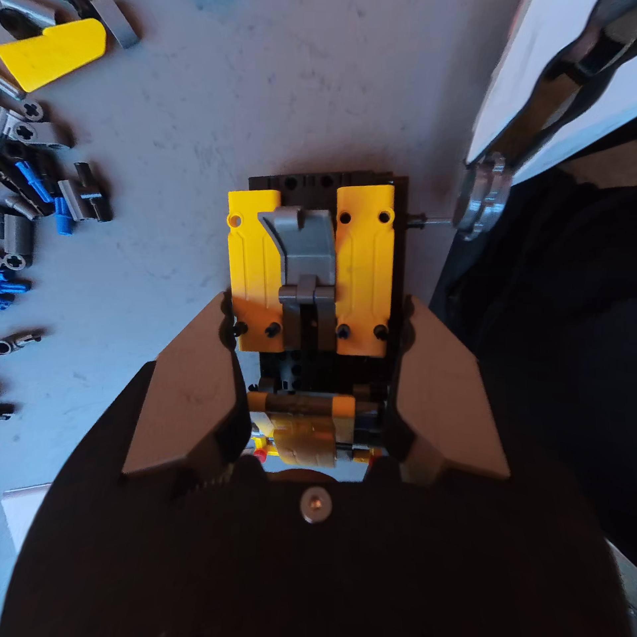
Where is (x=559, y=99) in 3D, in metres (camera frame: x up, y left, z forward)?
(0.160, -0.176, 0.195)

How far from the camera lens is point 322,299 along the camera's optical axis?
111mm

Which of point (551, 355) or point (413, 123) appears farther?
point (551, 355)

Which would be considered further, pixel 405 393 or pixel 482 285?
pixel 482 285

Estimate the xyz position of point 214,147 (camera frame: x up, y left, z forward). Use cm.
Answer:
(8.5, 5.2, 13.3)

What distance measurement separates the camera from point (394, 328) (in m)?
0.129

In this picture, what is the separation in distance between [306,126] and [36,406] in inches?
7.87

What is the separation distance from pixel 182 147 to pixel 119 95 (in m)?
0.030

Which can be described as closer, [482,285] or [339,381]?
[339,381]

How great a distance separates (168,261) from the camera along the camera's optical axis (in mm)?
138

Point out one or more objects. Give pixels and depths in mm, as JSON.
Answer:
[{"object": "black brick-built model", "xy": [312, 248], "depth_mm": 109}, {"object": "pin", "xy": [417, 219], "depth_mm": 126}, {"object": "yellow panel", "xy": [51, 55], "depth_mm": 105}, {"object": "wheel", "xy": [480, 196], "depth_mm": 119}]

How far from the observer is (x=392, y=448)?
0.074 meters

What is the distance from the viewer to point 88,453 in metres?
0.062

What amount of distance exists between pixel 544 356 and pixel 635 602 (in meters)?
2.218

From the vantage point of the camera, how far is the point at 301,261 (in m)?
0.114

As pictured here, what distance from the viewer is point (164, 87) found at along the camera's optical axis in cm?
12.2

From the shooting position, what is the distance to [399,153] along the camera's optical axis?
0.161 metres
